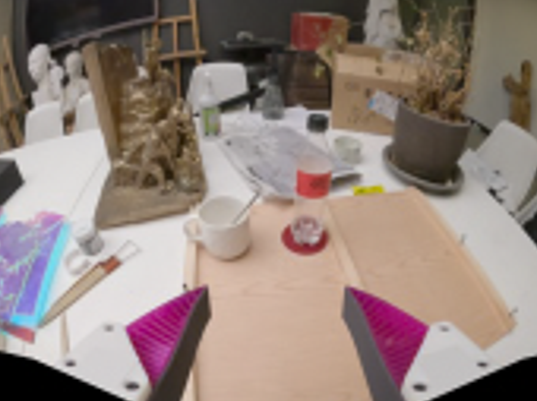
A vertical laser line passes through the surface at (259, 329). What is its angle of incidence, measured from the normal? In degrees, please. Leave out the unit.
1
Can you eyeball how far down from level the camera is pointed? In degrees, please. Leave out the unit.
39
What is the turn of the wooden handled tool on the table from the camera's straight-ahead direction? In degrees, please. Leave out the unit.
40
